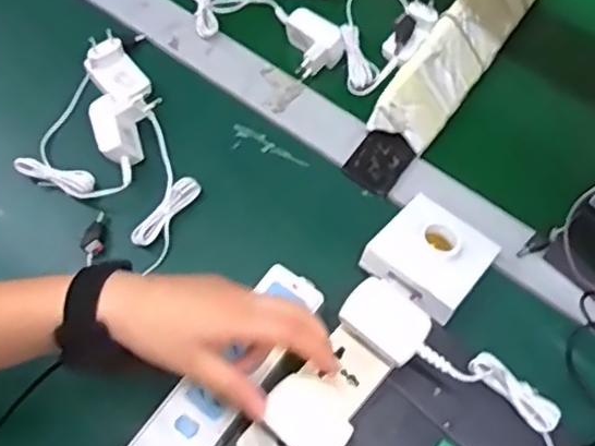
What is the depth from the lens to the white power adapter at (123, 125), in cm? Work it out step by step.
Opposite edges: (117, 99), (117, 164)
Actual span across the view ~ 5.9 cm
Span in the image = 164 - 99 = 65 px
Focal length ~ 640 px
Depth = focal length * actual span / span in the image = 640 * 5.9 / 65 = 58.1 cm
